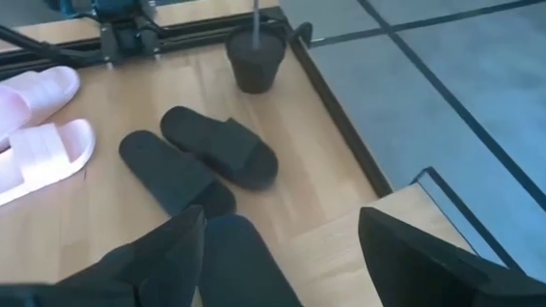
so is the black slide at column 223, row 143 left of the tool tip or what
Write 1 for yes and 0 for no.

1

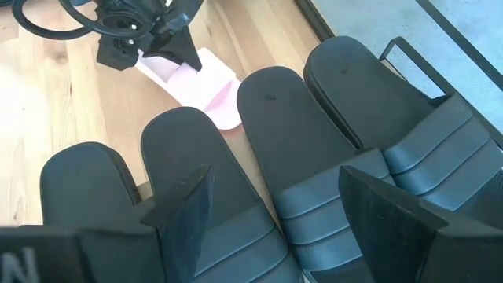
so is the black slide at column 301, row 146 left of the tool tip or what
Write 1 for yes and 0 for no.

0

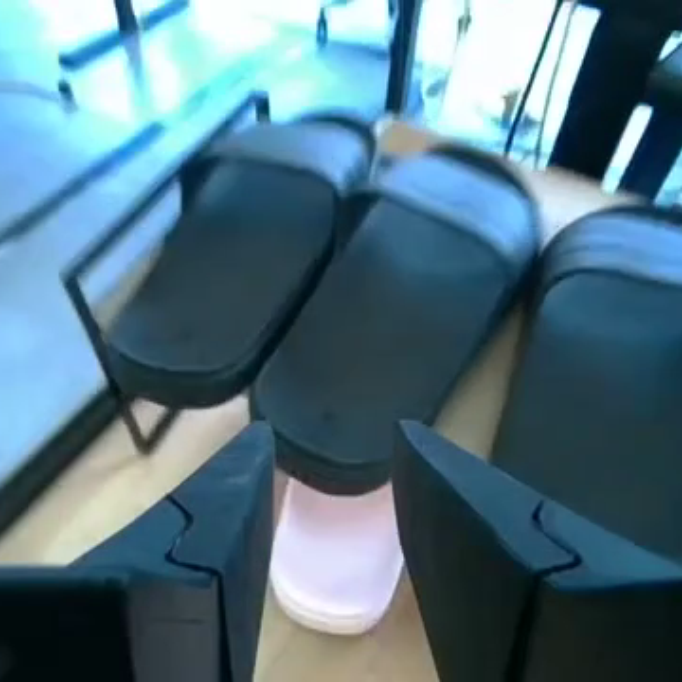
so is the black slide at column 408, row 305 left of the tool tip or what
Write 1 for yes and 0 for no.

0

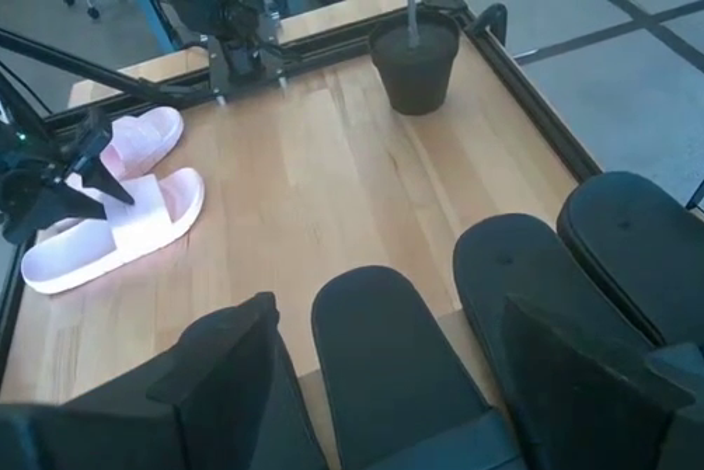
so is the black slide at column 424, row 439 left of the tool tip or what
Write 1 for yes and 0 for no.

0

